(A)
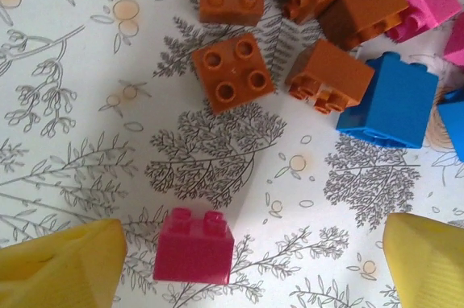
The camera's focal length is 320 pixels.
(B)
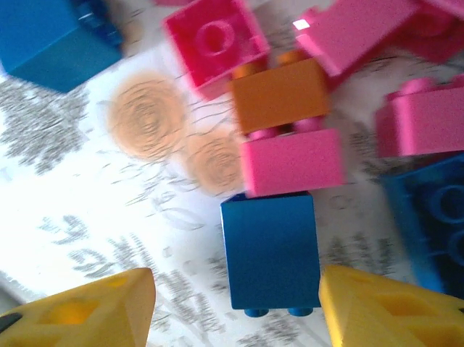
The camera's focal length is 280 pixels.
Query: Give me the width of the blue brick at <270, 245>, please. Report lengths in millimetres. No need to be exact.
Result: approx. 31 millimeters
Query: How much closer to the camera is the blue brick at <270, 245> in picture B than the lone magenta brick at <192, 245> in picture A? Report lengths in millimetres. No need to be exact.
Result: 34 millimeters
